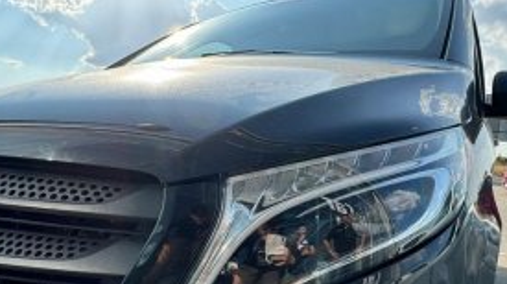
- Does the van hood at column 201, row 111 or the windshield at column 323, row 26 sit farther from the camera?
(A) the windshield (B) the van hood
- (A)
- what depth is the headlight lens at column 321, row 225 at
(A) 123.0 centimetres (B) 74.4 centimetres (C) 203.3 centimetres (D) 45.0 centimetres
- (A)
